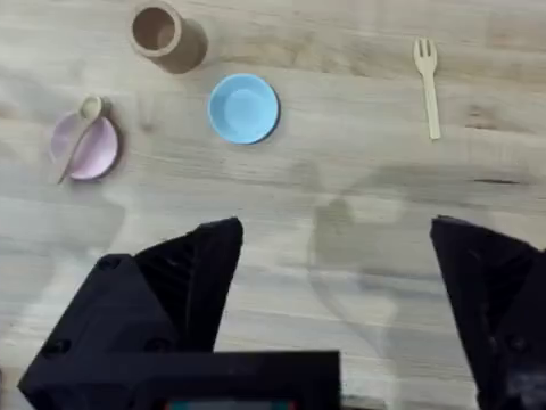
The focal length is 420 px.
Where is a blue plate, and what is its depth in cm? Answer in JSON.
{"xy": [243, 100], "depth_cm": 47.7}
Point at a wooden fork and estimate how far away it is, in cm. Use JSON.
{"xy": [425, 51], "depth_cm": 47.6}
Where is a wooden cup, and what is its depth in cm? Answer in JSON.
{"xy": [167, 38], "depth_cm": 46.2}
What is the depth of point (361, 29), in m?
0.479
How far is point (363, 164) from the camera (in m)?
0.482
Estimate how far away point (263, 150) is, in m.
0.484
